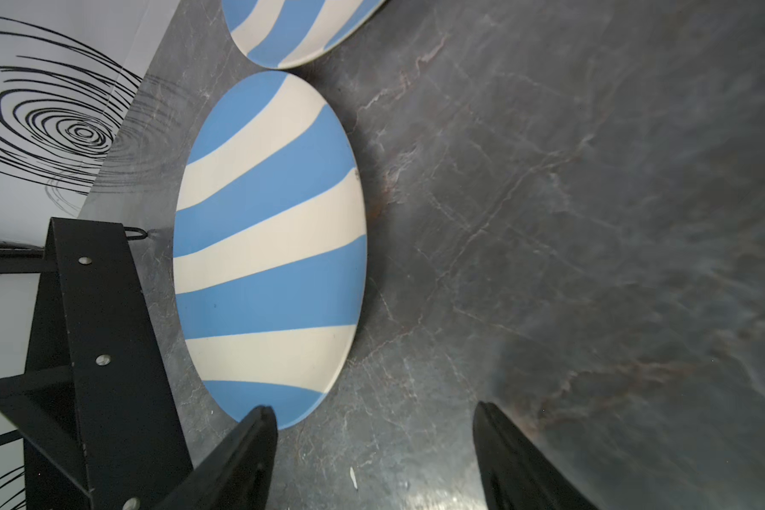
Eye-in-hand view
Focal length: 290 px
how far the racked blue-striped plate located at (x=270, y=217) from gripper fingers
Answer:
~129 mm
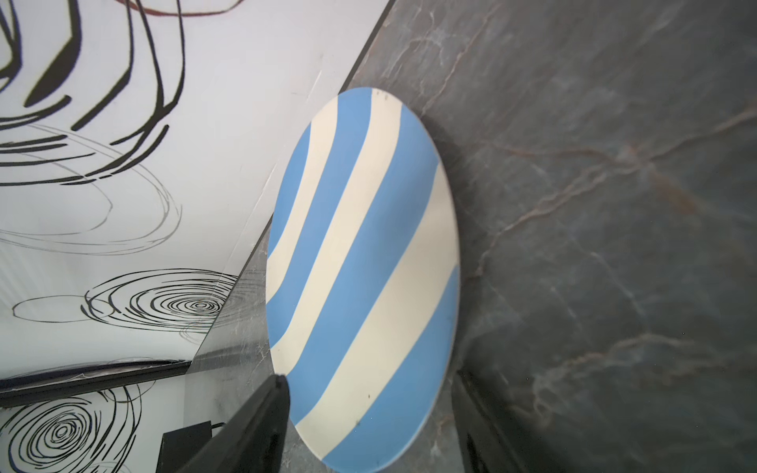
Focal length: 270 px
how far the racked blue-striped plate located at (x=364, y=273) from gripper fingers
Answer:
~55 mm
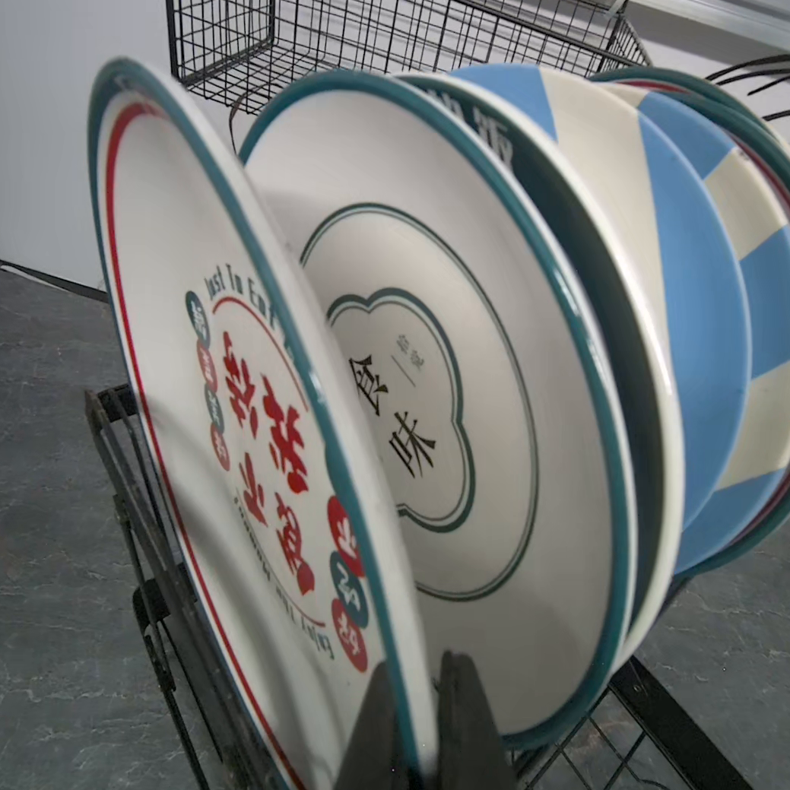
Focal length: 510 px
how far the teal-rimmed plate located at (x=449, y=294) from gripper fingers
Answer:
~80 mm
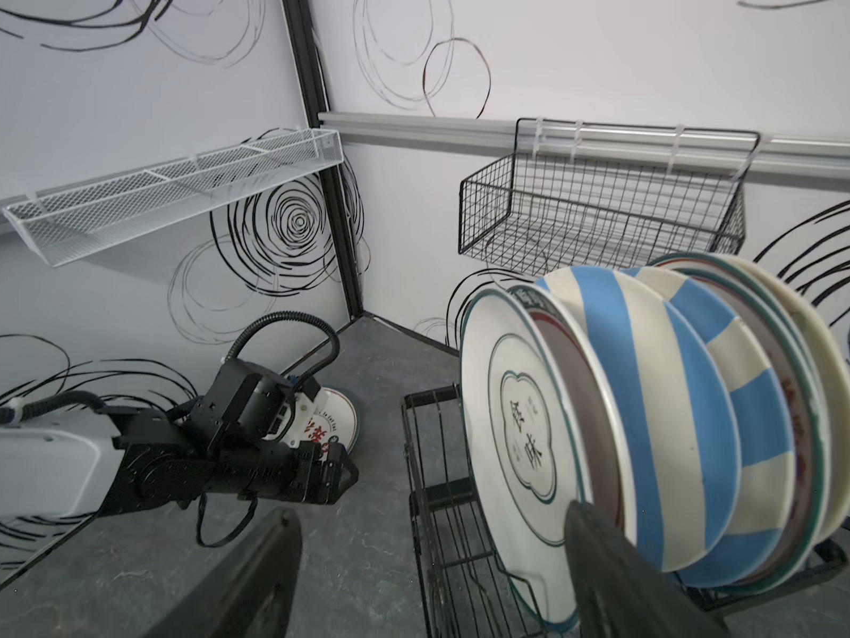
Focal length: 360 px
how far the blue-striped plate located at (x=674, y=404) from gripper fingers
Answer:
~170 mm
